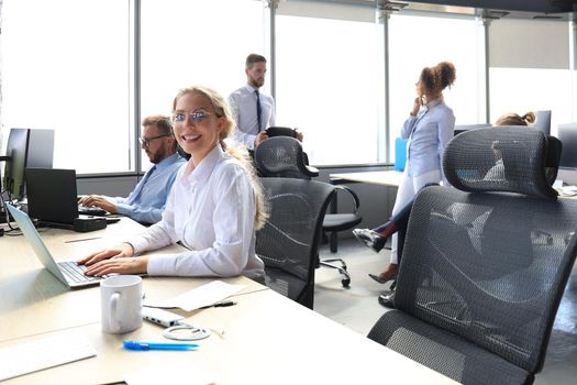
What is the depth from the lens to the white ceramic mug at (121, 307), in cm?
107.1
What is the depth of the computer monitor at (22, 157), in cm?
260.4
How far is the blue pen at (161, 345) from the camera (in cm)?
99.4
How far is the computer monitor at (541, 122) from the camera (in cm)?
412.9
